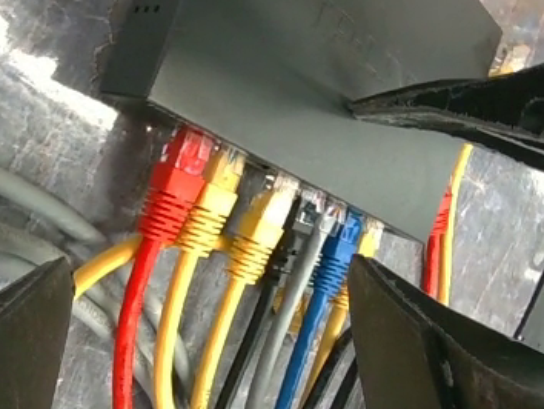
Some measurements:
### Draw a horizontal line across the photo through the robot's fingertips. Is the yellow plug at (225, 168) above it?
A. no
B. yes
B. yes

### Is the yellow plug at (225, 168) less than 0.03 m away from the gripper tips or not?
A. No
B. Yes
A. No

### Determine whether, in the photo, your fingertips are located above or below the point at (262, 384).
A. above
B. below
A. above

